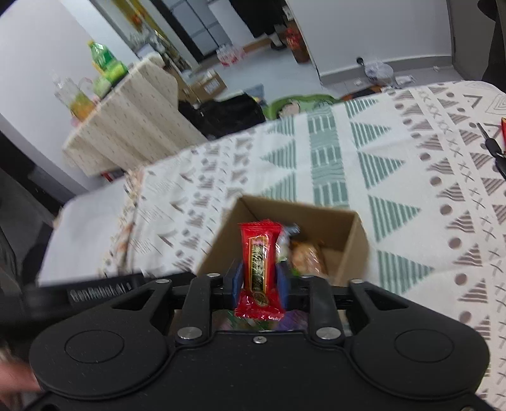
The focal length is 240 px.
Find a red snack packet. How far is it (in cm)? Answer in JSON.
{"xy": [259, 300], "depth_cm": 13.3}
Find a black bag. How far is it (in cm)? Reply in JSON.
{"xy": [218, 119], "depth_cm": 108.7}
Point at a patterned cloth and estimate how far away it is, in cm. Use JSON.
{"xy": [138, 126], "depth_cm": 73.5}
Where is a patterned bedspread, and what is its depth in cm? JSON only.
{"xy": [404, 157], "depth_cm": 31.1}
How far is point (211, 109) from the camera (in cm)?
117.1
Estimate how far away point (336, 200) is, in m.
0.339
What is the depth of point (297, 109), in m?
1.262
